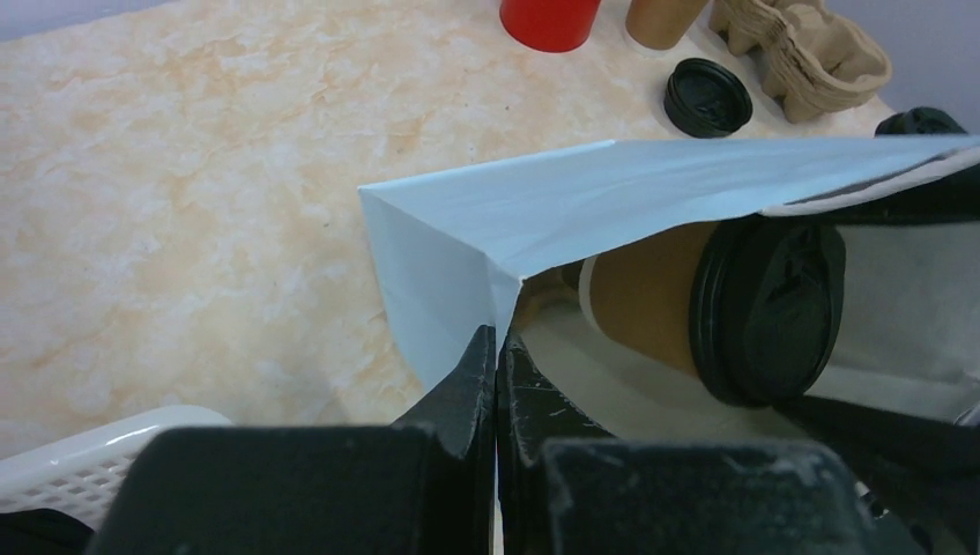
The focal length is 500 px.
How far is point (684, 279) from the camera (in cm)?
20.4
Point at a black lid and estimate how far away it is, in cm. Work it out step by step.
Position in the image: (705, 98)
Opposite edges: (668, 82), (747, 121)
Span in pixels = √((747 − 668)² + (121 − 82)²) = 88 px
True span ≈ 9.2 cm
Distance from the camera = focal length × true span ÷ span in pixels = 500 × 9.2 ÷ 88 = 52.3 cm
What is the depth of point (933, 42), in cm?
59.6
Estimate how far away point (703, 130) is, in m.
0.512
